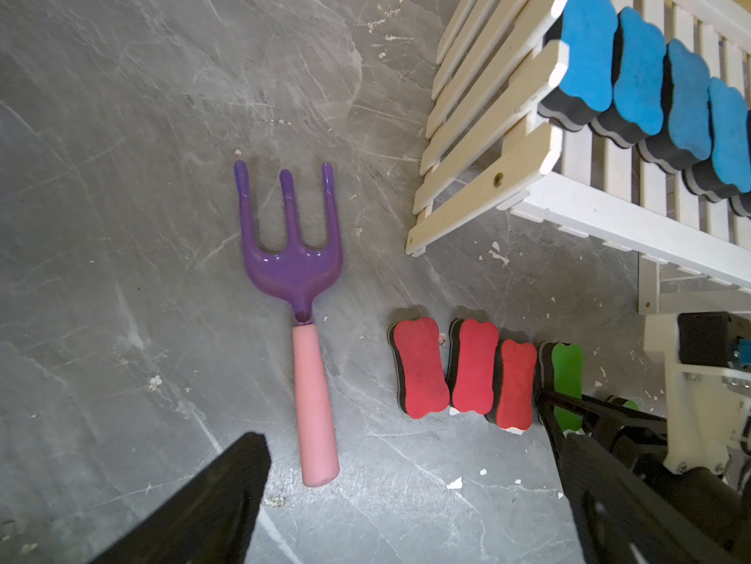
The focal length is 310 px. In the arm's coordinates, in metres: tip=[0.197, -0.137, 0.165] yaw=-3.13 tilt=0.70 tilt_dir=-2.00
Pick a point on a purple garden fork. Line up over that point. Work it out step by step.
Purple garden fork: at (310, 351)
Spot straight below the gripper: (340, 374)
Gap right in the picture: about -0.025 m
Gap up in the picture: about 0.018 m
Picture right, in the arm's axes = (cos(yaw), sin(yaw)) = (cos(-3.13), sin(-3.13)) = (-1.000, -0.012)
Picture up, in the arm's axes = (-sin(yaw), cos(yaw)) = (0.012, -1.000)
Move = gap right * picture right + gap up * picture up = -0.025 * (-1.000, -0.012) + 0.018 * (0.012, -1.000) = (0.025, -0.018) m
Target = tip + move = (0.197, -0.137) + (0.025, -0.018) = (0.222, -0.155) m
Distance to move = sqrt(0.025^2 + (-0.018)^2) = 0.031 m
Lined up before moving (within 0.02 m)? 0.031 >= 0.02, so no
